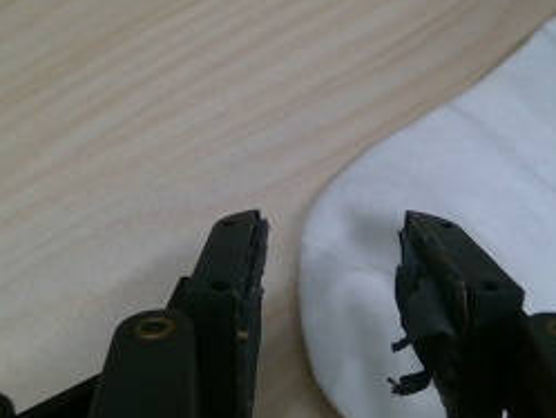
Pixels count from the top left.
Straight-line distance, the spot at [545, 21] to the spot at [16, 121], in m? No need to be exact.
0.18
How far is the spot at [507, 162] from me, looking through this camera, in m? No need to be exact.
0.15
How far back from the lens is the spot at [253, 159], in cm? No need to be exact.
14
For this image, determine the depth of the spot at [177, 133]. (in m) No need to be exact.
0.14
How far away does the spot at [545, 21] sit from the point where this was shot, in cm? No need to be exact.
18
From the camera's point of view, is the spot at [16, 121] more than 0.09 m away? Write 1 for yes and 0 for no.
1
